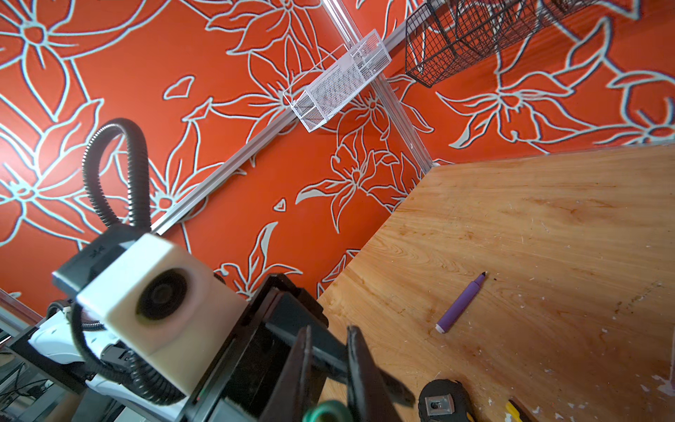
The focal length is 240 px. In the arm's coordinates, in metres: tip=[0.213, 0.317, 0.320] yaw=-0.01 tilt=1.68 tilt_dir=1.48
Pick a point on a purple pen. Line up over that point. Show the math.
Purple pen: at (461, 307)
Going straight down, the gripper lands: below the image
Error right in the image ≈ 0.053 m
Error up in the image ≈ 0.242 m
Image right, in the arm's axes = (cos(yaw), sin(yaw)) = (cos(-0.01), sin(-0.01)) = (1.000, -0.010)
Image up, in the arm's axes = (-sin(yaw), cos(yaw)) = (0.010, 1.000)
Move = error right × image right + error up × image up = 0.053 × (1.000, -0.010) + 0.242 × (0.010, 1.000) = (0.055, 0.241) m
Goal = tip + move = (0.213, 0.317) + (0.055, 0.241) = (0.268, 0.558) m
Distance to move = √(0.055² + 0.241²) = 0.247 m
Lined up before moving (within 0.02 m)? 0.247 ≥ 0.02, so no
